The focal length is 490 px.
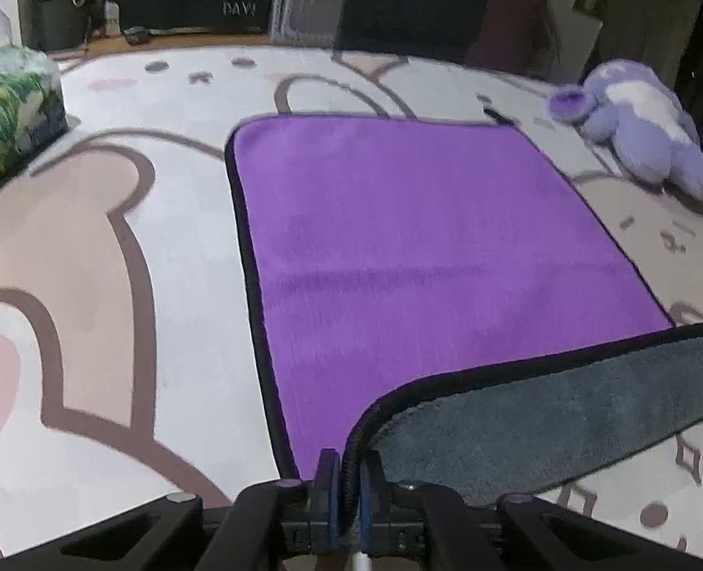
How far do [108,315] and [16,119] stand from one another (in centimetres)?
18.3

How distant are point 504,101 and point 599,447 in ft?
1.437

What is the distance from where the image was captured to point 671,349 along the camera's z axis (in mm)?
219

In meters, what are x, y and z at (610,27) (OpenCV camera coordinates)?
(1.569, -1.643, 2.420)

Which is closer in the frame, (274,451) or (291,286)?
(274,451)

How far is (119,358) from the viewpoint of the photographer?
21.6cm

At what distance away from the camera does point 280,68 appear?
470 mm

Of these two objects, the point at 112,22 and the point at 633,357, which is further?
the point at 112,22

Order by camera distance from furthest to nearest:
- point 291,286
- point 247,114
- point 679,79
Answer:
point 679,79 → point 247,114 → point 291,286

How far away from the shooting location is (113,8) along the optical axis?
5.438 ft

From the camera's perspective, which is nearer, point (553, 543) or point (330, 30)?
point (553, 543)

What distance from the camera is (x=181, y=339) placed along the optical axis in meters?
0.231

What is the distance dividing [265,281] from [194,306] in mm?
40

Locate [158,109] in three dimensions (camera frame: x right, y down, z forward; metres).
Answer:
(-0.163, -0.155, 0.380)

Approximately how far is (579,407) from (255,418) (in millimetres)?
147

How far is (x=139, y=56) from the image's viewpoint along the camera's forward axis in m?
0.455

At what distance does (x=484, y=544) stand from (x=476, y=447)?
0.110 meters

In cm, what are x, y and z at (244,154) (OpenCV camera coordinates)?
(-7.6, -9.6, 34.1)

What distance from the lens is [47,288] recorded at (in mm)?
235

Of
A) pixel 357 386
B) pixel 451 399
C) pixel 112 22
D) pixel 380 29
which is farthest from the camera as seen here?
pixel 112 22

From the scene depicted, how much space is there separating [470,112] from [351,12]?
737 millimetres

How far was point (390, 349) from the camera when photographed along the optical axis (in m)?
0.243

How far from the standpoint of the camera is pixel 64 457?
0.578 feet
